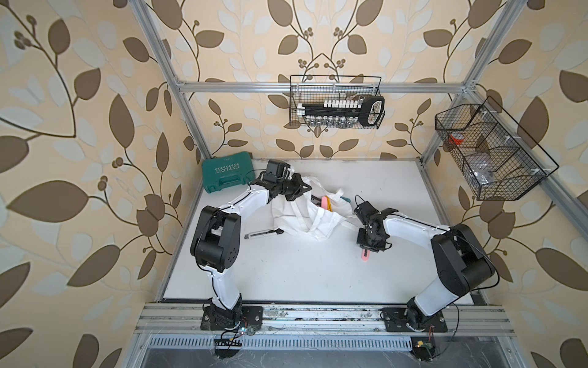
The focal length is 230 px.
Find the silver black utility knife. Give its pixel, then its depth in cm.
(267, 231), 95.5 cm
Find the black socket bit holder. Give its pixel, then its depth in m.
(328, 113), 0.870 m
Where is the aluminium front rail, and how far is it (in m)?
(465, 320), 0.763 m
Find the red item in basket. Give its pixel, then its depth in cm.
(456, 137), 88.7 cm
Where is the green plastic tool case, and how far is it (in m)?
(236, 169), 1.122 m
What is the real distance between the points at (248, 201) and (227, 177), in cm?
55.2
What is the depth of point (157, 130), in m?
0.84
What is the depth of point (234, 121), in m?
1.09
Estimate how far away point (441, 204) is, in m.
1.10
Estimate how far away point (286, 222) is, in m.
0.94
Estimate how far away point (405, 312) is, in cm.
76.4
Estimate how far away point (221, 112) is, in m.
1.04
